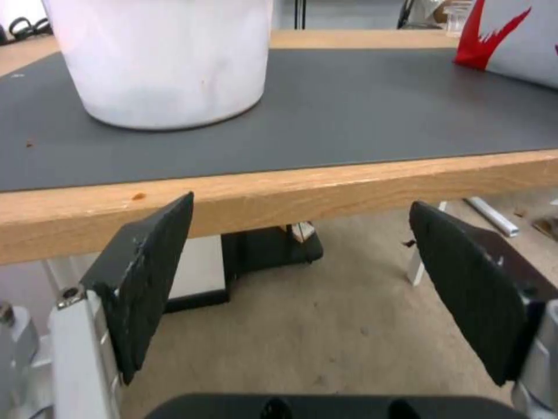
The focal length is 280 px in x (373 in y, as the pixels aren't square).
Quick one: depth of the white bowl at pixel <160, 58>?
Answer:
About 0.221 m
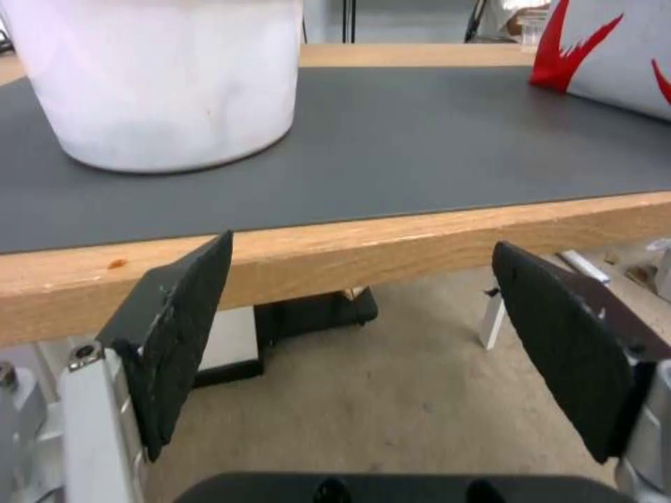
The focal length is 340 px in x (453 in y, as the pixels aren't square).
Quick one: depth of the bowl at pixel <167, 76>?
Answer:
About 0.207 m
